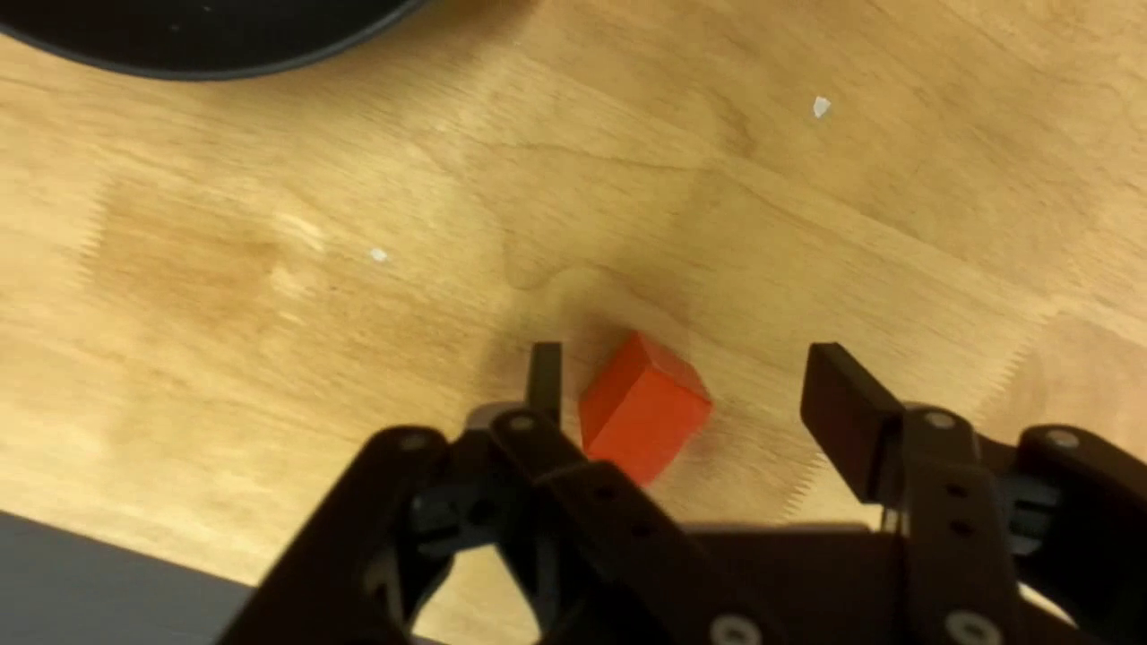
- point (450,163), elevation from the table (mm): 0
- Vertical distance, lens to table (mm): 224
